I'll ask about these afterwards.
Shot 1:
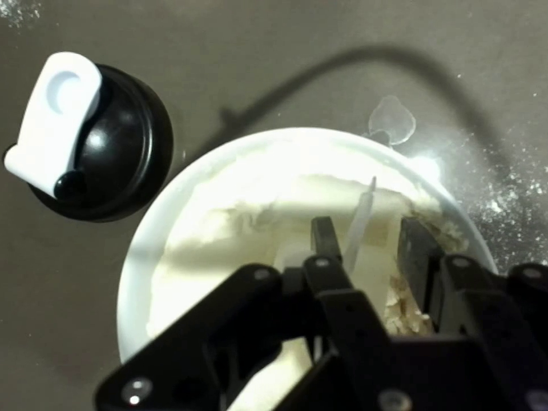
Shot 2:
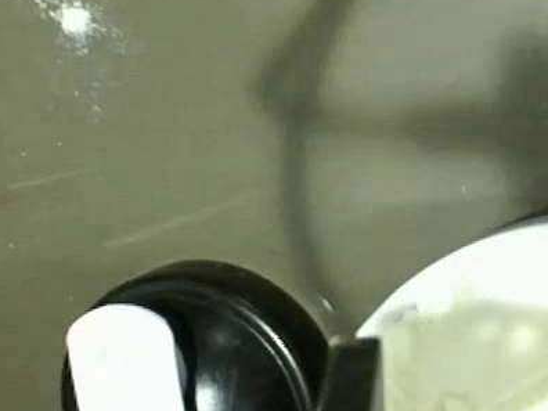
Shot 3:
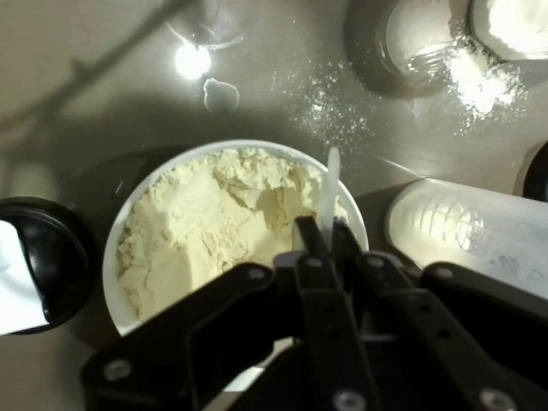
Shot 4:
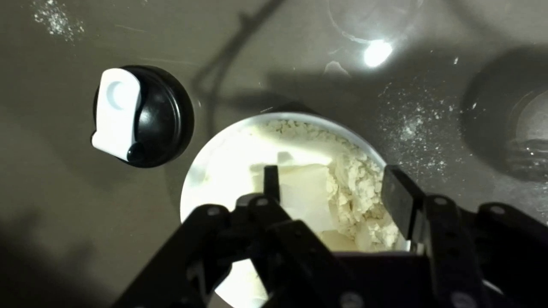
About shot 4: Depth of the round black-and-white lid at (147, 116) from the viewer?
268 millimetres
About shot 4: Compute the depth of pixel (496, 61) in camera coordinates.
226 millimetres
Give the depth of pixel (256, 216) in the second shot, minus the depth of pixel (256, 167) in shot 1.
152 millimetres
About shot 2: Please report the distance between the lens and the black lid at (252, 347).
320 millimetres
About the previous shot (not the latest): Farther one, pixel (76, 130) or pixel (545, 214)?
pixel (76, 130)
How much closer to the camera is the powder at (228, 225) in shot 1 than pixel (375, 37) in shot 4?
50 millimetres
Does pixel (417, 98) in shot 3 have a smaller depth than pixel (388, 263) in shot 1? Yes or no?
no
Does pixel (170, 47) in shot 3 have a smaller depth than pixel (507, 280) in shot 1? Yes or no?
no
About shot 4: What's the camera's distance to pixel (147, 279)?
84 millimetres
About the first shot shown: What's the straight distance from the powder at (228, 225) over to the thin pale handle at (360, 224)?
60 millimetres
